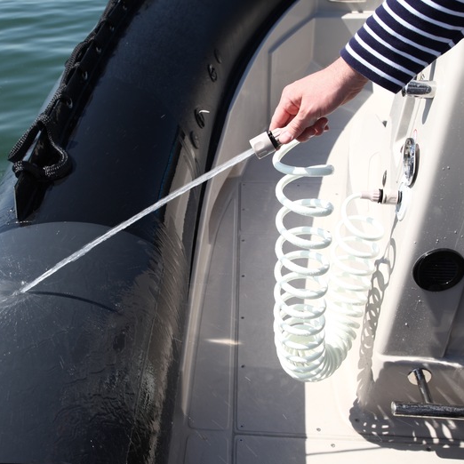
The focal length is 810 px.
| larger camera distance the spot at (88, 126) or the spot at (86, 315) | the spot at (88, 126) |
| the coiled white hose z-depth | 1.45 m |
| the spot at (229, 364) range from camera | 1.64 m |
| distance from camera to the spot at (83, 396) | 1.13 m |
